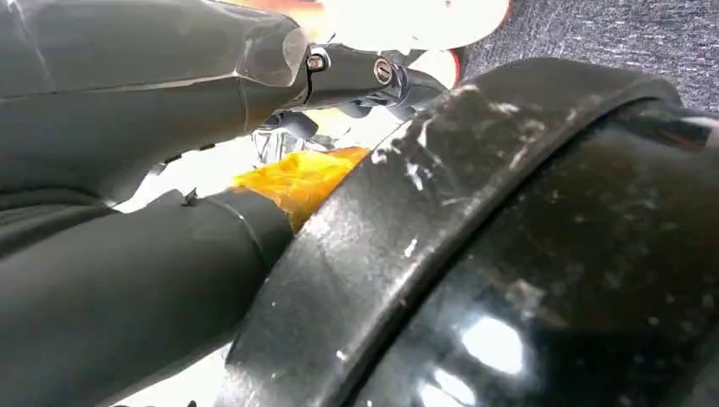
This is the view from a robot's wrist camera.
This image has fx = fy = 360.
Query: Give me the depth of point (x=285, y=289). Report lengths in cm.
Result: Relative to the camera, point (x=285, y=289) sits at a depth of 5.0 centimetres.
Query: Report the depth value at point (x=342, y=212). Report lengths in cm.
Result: From the viewpoint of this photo, point (x=342, y=212) is 5.0 centimetres away.
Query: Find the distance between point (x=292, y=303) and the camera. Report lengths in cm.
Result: The image puts point (x=292, y=303) at a depth of 4.9 centimetres.
